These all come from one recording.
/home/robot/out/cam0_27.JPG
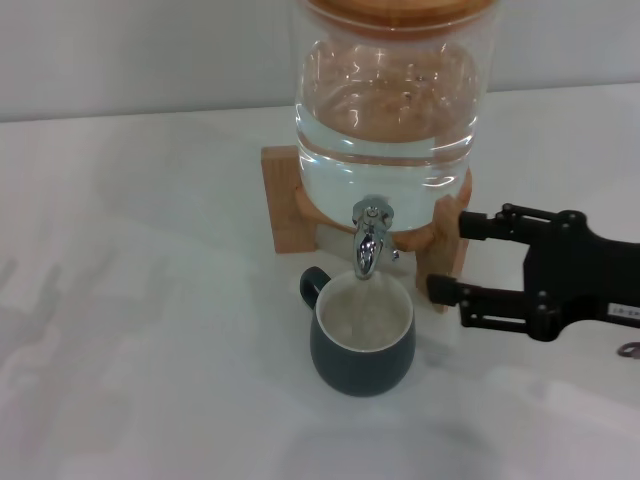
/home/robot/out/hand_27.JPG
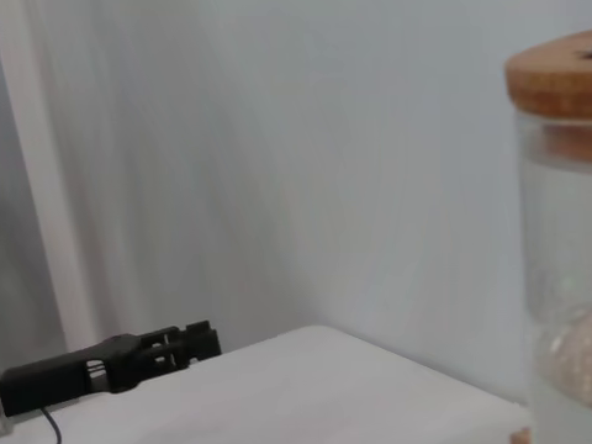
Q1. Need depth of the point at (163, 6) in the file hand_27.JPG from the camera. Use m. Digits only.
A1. 1.074

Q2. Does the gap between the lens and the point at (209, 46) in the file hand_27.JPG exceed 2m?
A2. No

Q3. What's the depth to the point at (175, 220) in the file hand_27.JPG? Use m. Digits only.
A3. 1.193

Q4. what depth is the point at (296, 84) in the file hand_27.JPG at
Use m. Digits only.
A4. 0.848

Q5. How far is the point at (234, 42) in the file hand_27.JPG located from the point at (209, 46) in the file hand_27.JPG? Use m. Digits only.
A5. 0.070

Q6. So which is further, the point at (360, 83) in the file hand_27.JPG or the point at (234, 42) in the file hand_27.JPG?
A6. point at (234, 42) in the file hand_27.JPG

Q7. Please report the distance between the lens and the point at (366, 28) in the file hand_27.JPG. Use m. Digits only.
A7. 0.730

